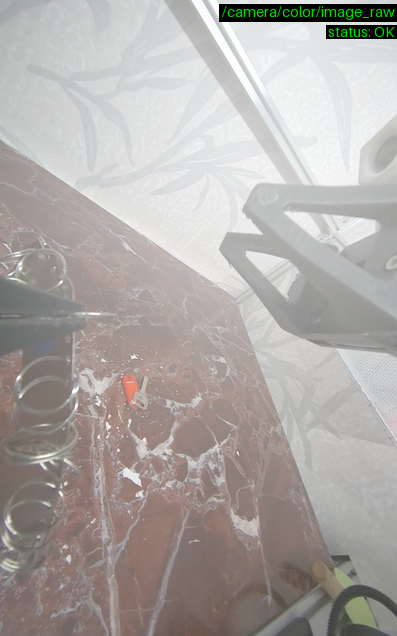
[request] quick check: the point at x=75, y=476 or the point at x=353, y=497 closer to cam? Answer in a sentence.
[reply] It's the point at x=75, y=476.
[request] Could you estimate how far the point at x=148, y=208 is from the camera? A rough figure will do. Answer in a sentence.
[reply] The depth is 61 cm.
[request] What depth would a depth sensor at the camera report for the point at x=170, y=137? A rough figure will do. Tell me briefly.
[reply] Somewhere near 51 cm.
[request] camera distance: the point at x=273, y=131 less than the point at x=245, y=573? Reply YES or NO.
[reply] NO.
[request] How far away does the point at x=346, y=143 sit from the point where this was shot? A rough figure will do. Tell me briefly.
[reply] 57 cm or so.
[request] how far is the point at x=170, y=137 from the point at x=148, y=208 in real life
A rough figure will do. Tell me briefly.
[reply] approx 17 cm
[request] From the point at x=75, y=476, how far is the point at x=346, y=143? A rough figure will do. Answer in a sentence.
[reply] It's about 83 cm.
